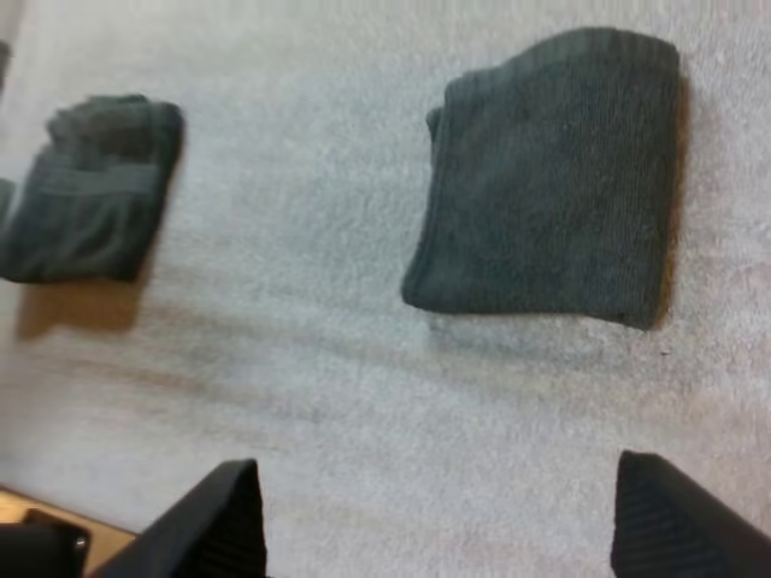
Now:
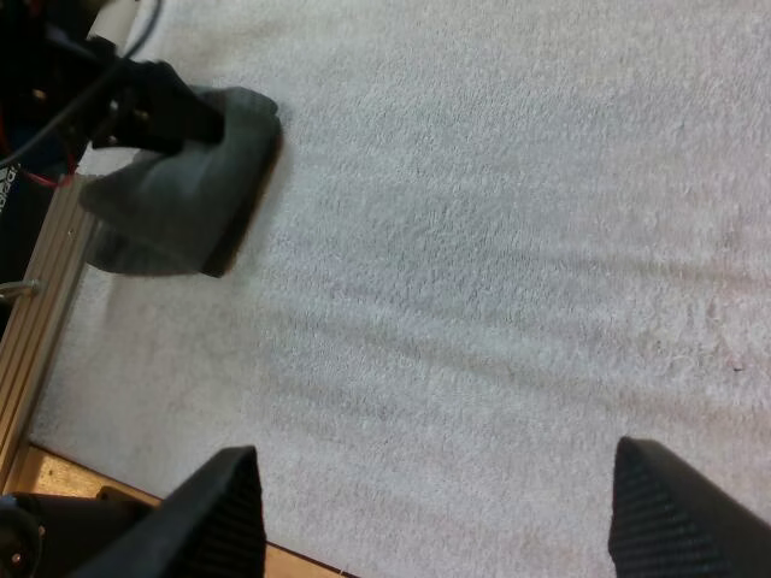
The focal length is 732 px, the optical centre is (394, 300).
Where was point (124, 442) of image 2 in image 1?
[46, 461]
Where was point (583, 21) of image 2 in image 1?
[496, 1]
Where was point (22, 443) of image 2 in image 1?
out of view
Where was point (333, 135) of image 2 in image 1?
[245, 127]
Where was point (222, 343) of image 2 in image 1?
[143, 352]
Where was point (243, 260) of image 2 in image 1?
[159, 263]
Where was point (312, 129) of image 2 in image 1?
[223, 121]
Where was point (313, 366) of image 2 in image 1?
[241, 372]
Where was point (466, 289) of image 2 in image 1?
[394, 284]
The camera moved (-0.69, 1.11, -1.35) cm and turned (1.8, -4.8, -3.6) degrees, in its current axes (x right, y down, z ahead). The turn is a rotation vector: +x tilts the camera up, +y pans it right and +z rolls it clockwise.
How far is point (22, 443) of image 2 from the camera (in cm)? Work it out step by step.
In image 1: out of view, so can't triangulate
Depth by eye ~ 64.8 cm
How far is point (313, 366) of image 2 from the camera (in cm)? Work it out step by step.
In image 1: (241, 372)
Lens distortion: small
Without the rotation = (241, 372) rotated by (-1.8, 4.8, 3.6) degrees = (299, 386)
Shift in y = 386 - 366 = 20 px
Pixels from centre = 386 - 300 = 86 px
Depth = (focal length * move down - pixels from centre * move ahead) / shift = (732 * 1.11 - 86 * (-1.35)) / 20 = (812.52 - (-116.1)) / 20 = 928.62 / 20 = 46.4 cm
